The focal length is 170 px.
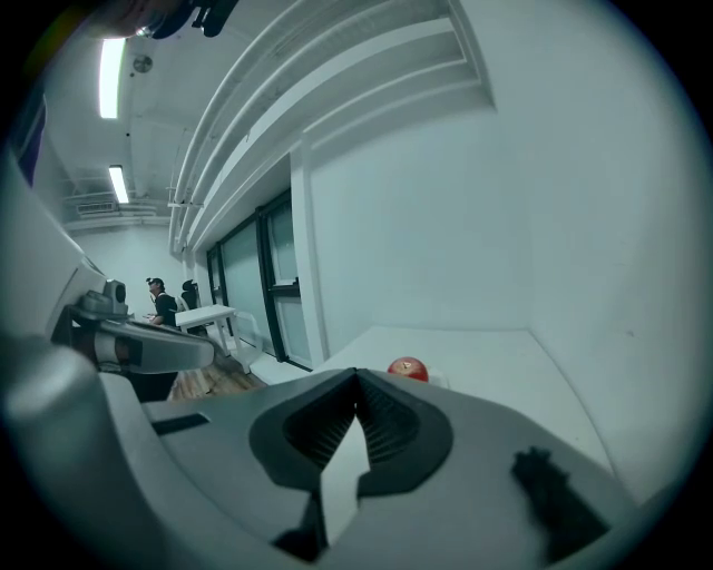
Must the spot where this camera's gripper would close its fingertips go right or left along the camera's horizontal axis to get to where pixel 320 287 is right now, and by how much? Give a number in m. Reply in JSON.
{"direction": "left", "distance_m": 0.198}

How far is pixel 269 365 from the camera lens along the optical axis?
1.67 metres

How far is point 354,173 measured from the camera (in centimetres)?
68.9

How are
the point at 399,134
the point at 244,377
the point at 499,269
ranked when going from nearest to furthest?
the point at 499,269 < the point at 399,134 < the point at 244,377

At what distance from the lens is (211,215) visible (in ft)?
5.84

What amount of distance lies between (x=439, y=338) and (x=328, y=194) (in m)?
0.81

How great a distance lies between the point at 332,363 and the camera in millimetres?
447

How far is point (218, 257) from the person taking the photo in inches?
97.03

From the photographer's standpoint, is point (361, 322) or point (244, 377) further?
point (244, 377)

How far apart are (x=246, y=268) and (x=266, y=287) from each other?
26.46 inches

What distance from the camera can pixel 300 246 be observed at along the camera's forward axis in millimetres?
876

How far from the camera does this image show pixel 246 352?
201.0 centimetres

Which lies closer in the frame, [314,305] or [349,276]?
[349,276]

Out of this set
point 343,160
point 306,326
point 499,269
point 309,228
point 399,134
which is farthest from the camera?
point 306,326

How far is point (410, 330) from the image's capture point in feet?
2.00

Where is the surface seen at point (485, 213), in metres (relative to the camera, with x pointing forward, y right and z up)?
(0.452, 0.417, 0.234)

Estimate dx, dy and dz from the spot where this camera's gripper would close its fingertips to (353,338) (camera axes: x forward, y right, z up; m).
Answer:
(0.706, -0.015, -0.220)

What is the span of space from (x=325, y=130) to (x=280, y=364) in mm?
2123

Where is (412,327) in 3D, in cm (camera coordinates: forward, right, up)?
(63.7, 21.6, -17.3)

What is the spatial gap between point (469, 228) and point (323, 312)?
2.557ft

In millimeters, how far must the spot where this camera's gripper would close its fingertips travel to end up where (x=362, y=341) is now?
491

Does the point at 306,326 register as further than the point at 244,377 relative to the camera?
No

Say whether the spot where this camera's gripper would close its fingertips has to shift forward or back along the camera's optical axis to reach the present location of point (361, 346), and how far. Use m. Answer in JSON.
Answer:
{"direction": "forward", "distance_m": 0.428}

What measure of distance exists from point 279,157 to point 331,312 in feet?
3.50

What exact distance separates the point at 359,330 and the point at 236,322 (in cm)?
275.6

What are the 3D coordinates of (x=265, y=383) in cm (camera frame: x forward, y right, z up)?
(143.7, -94.0, -101.1)

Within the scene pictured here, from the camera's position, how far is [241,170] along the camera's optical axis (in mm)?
1152
